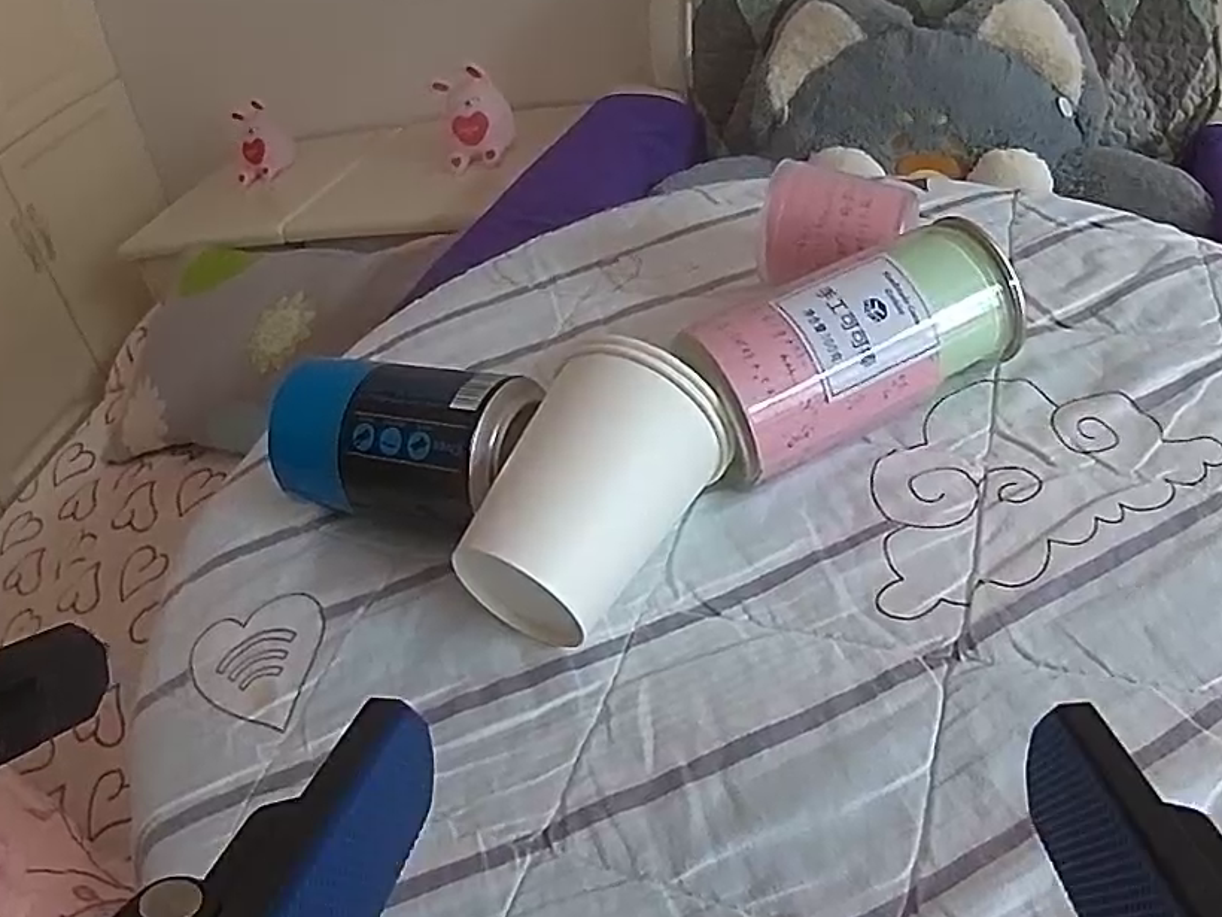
**Report the depth value at the nightstand. Tell me briefly.**
Maybe 1378 millimetres.

**Can u tell how long the white paper cup at 631,433 is
Tell me briefly.**
About 109 millimetres, I think.

**Wider than 100 millimetres? I mean the white paper cup at 631,433. Write 1 for yes and 0 for no.**
0

**From where this photo was taken, how far away is the white paper cup at 631,433? Tell me briefly.**
About 311 millimetres.

**Determine the distance from the nightstand at 365,184 to the pink cup at 820,218. Tell me briefly.**
1199 millimetres

**please estimate depth for the pink cup at 820,218
Tell me briefly.**
Depth: 424 millimetres.

